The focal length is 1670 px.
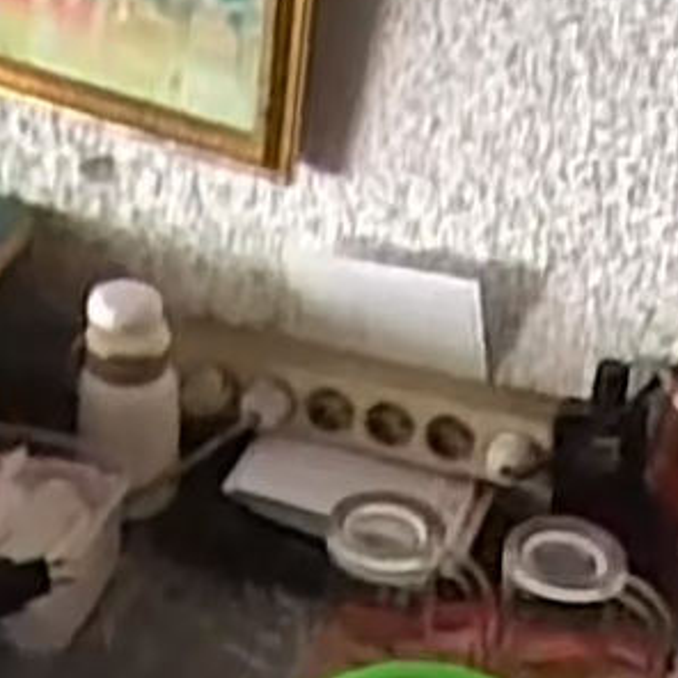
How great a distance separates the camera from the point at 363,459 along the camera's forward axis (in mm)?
1191

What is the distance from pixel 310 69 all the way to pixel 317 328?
0.187 meters

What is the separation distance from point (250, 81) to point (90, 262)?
0.222 metres

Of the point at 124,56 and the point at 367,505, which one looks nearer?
the point at 367,505

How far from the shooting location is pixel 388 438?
3.914ft

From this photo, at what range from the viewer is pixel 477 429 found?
1181mm

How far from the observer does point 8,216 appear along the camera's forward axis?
4.223 ft

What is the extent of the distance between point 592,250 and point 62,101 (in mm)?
383

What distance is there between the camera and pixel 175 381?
1154 millimetres

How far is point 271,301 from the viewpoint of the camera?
1.227 metres

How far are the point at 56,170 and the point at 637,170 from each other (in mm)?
427

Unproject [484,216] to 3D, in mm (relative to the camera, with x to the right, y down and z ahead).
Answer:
(98, -82, 1132)

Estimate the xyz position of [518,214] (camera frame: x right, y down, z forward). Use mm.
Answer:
(121, -84, 1126)

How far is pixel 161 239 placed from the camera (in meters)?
1.231

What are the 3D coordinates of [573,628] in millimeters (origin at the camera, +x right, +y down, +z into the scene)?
(149, 184, 1051)

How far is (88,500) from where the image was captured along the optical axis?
1113 millimetres

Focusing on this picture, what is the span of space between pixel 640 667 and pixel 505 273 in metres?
0.281

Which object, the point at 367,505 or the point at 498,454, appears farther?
the point at 498,454

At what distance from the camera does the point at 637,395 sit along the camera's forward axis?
3.728 feet

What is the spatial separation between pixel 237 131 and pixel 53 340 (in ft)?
0.829
